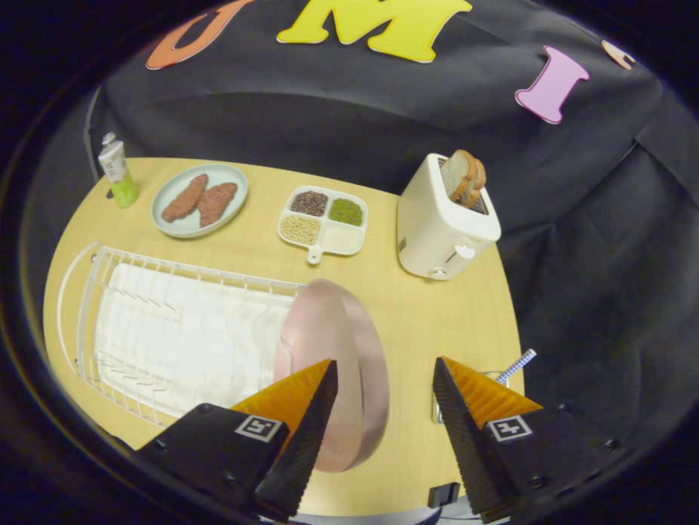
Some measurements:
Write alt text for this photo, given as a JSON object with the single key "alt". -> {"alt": "A gripper over a table with a pink plate, a dish rack, a toaster holding bread and dishes of food"}
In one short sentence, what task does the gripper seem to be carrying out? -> It seems to be handling a pink plate by the dish rack.
Of the two, the point at (x=486, y=160) and the white toaster at (x=445, y=226), which is closest to the camera? -> white toaster at (x=445, y=226)
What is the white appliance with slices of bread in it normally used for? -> Toasting bread
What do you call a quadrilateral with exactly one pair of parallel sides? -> A trapezoid (or trapezium)
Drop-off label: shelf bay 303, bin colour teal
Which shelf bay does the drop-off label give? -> Bay 303
